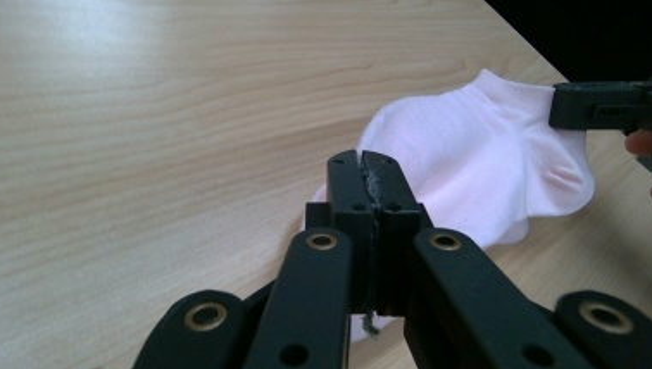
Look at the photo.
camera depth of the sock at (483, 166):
183 millimeters.
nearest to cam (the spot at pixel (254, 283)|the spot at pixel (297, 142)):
The spot at pixel (254, 283).
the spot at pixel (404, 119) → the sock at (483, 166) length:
49 millimeters.
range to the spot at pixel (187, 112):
182 millimeters.
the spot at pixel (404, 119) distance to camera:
168 millimeters.
